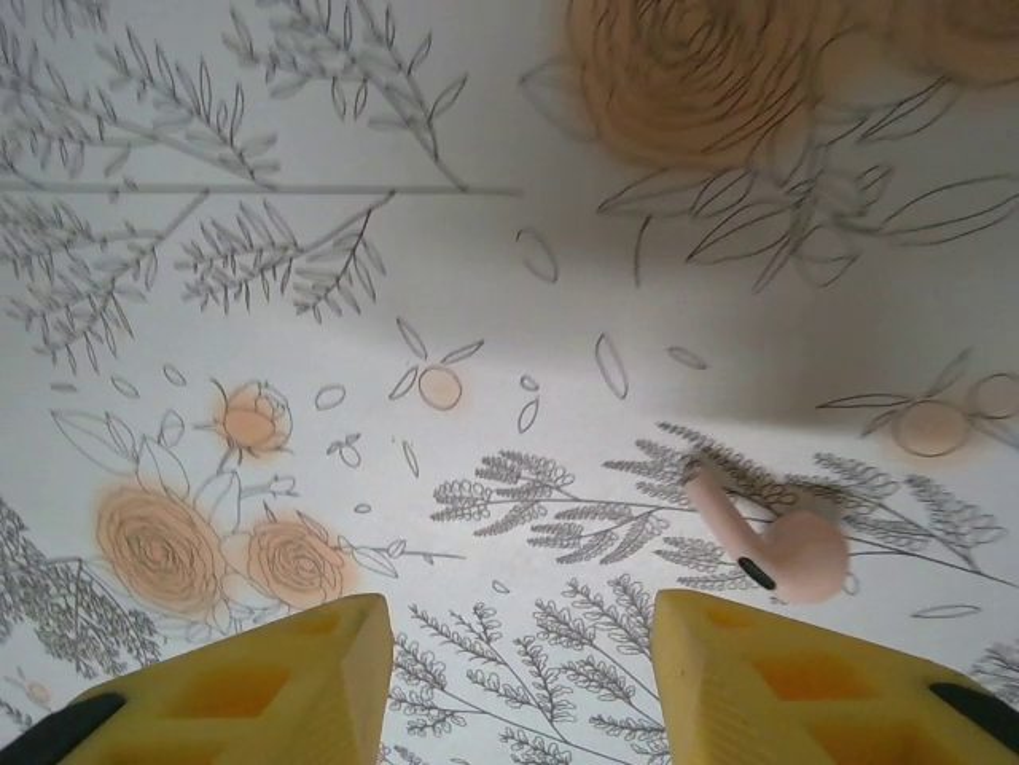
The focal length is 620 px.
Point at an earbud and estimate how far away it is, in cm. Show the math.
Position in the image: (798, 558)
Edge pixels: (703, 517), (844, 576)
Span in the image = √((844 - 703)² + (576 - 517)²) = 153 px
Physical span ≈ 2.7 cm
Depth = focal length · physical span / span in the image = 620 · 2.7 / 153 = 10.9 cm
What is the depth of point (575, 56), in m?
0.100
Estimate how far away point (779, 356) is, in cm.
10.9
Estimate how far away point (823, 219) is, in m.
0.099
